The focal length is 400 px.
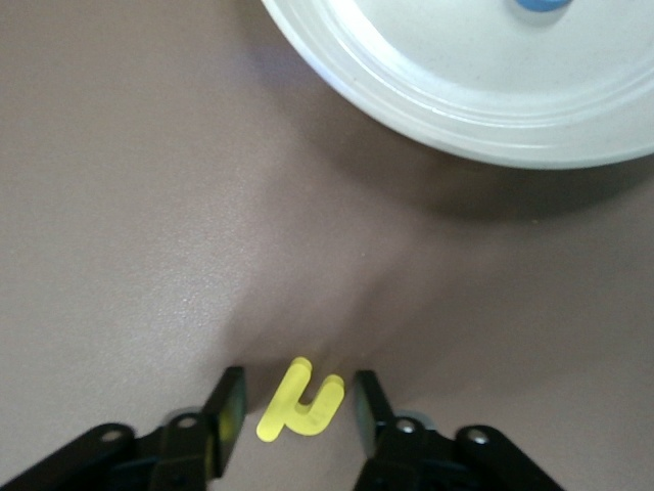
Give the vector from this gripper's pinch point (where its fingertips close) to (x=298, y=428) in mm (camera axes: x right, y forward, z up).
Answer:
(-1, -14, -9)

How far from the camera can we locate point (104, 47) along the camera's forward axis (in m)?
0.148

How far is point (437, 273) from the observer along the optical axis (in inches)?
5.88

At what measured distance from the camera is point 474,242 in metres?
0.148

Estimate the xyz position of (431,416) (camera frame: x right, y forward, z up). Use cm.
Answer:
(4.0, 15.4, -6.7)

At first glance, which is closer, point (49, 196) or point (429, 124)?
point (429, 124)

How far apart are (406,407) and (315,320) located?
0.163 feet

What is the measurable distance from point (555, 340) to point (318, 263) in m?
0.095

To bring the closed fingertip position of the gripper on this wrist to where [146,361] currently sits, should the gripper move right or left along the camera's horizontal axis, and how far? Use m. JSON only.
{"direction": "left", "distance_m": 0.062}

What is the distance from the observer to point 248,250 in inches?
5.97

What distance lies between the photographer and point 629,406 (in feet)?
0.494

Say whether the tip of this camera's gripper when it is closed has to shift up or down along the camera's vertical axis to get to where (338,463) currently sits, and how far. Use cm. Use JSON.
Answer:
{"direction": "down", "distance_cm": 2.7}

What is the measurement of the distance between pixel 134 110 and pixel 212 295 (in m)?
0.076

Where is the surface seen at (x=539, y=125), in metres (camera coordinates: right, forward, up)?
(0.071, 0.133, 0.041)

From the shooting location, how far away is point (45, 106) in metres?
0.150

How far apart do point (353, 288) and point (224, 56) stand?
9.9 centimetres

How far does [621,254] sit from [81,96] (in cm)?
21.2

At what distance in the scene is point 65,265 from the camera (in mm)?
155

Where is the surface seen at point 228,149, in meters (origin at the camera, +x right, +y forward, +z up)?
(-0.038, 0.149, 0.037)

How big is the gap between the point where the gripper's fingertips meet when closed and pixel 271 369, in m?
0.019

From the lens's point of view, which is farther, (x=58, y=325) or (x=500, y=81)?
(x=58, y=325)

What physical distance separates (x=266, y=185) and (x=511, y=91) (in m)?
0.093

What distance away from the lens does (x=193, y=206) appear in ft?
0.496

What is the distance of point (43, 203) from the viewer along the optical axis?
6.05 inches
